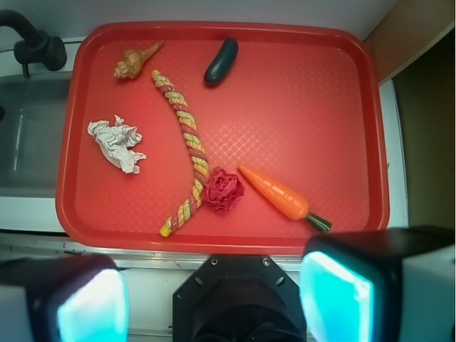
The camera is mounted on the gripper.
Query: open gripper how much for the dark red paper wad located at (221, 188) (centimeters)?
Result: It measures about 3.9 cm.
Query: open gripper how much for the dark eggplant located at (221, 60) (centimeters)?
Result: It measures about 2.3 cm.
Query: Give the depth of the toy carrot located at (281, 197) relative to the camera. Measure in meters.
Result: 0.261 m or so.
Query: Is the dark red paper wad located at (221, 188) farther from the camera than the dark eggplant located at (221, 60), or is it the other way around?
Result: The dark eggplant is the more distant one.
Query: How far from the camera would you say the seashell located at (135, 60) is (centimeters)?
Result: Its depth is about 28.2 cm.
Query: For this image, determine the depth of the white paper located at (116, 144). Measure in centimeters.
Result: Depth: 25.6 cm.
